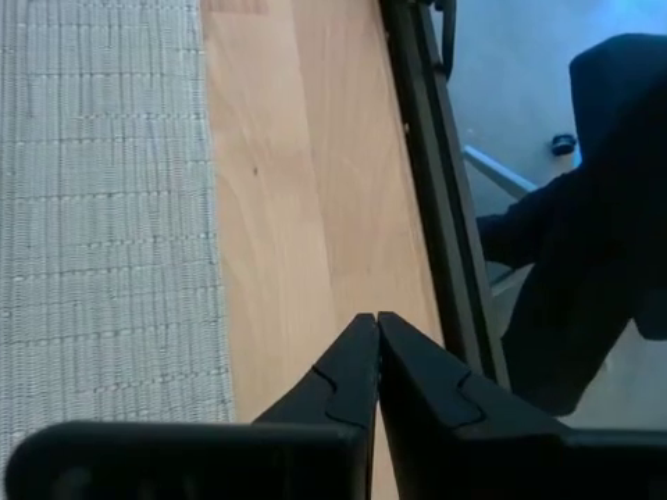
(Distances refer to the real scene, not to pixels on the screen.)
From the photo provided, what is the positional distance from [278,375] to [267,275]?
0.135 ft

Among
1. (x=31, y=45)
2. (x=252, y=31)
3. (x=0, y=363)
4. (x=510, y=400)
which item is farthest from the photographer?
(x=252, y=31)

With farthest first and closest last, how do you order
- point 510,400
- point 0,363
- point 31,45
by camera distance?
1. point 31,45
2. point 0,363
3. point 510,400

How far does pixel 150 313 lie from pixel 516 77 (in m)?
1.273

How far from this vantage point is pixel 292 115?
0.691ft

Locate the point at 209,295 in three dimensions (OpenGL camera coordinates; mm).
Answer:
(-50, -18, -179)

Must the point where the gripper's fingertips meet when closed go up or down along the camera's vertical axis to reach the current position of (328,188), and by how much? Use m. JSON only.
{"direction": "up", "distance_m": 0.048}

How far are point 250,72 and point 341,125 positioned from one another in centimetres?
4.9

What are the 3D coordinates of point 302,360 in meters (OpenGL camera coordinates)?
(-0.013, -0.045, -0.184)

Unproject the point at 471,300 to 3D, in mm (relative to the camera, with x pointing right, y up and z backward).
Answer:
(64, -24, -211)

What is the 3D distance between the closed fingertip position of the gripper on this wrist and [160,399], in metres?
0.096

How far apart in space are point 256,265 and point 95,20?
13.0 cm

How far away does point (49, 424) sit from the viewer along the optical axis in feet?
0.515

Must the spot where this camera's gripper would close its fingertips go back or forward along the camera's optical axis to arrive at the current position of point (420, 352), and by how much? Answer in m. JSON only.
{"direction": "back", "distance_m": 0.028}

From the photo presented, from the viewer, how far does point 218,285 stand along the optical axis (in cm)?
18.1

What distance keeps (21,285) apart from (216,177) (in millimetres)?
84

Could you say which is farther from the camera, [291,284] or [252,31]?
[252,31]

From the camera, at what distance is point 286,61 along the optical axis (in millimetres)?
217

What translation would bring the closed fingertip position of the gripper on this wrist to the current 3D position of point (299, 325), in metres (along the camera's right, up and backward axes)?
(-0.021, -0.011, -0.077)

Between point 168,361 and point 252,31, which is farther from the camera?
point 252,31

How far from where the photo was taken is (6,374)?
0.152 m

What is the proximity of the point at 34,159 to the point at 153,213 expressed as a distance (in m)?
0.050

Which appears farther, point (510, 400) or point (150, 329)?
point (150, 329)

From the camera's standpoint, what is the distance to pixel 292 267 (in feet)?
0.632

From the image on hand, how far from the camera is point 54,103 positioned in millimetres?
180

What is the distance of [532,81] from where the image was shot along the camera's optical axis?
4.010ft

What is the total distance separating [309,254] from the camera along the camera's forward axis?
0.196 m
